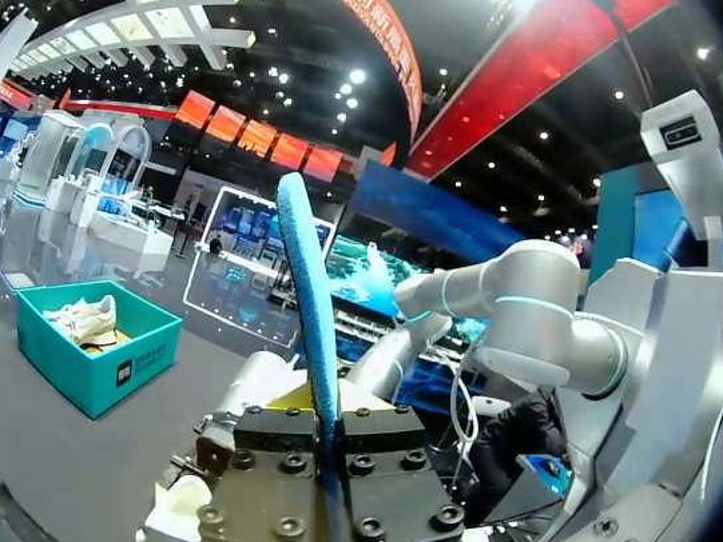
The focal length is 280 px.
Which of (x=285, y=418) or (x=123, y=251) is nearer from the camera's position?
(x=285, y=418)

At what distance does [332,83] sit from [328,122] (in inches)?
49.01

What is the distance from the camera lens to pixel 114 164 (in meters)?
3.867

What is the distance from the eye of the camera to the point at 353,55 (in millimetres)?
3892

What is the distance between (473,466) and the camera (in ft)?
3.921

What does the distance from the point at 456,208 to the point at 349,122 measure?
13.803ft

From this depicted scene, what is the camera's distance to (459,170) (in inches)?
223.37

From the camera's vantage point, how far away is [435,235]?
102.68 inches

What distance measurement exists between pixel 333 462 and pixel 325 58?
567.0 cm

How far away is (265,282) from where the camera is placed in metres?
5.750

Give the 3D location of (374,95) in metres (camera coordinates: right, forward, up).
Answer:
(0.311, 4.708, 3.388)

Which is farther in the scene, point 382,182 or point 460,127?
point 460,127

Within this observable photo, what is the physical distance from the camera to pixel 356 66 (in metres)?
4.122

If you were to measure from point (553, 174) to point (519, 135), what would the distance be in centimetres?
117.8

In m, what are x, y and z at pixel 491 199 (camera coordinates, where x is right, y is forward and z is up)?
(3.127, 6.152, 1.716)

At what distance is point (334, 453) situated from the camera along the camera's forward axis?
0.085m

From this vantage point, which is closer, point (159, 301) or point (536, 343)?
point (536, 343)
